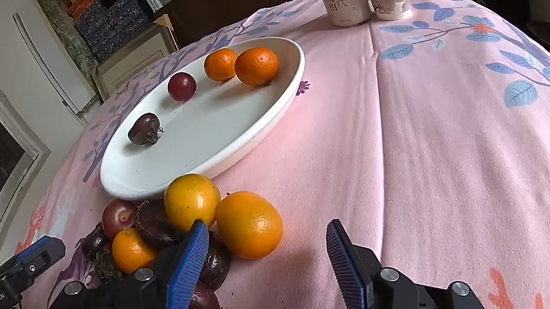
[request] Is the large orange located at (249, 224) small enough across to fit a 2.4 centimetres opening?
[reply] No
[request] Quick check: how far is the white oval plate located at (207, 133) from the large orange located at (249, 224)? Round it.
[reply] Around 6 inches.
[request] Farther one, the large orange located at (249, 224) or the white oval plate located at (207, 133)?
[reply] I think the white oval plate.
